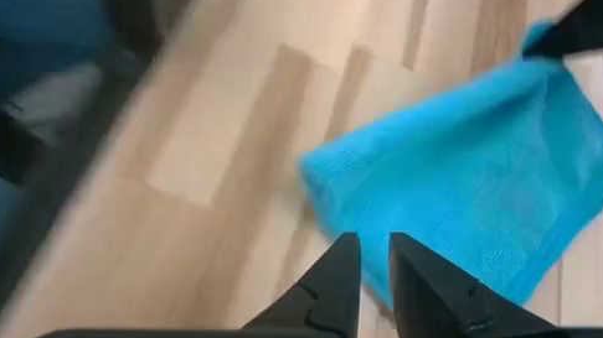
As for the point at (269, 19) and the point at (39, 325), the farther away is the point at (269, 19).
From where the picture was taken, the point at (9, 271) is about 6.7 in away.
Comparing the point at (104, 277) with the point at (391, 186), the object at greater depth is the point at (391, 186).
